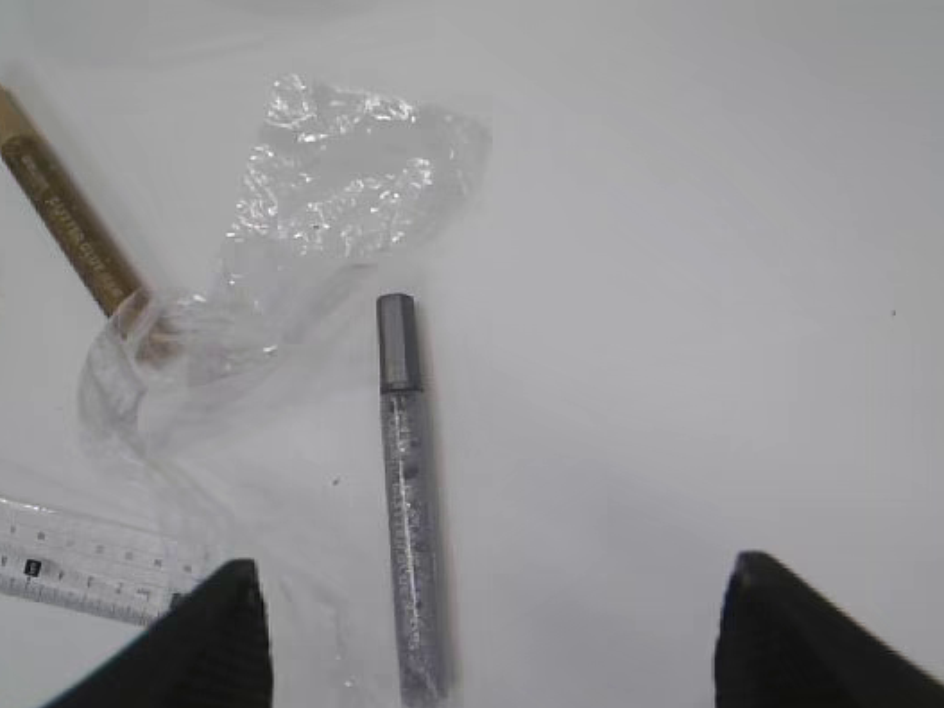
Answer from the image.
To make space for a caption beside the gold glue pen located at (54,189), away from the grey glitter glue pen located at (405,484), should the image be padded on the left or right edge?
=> Left
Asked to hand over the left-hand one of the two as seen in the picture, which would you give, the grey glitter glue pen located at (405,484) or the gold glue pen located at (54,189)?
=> The gold glue pen
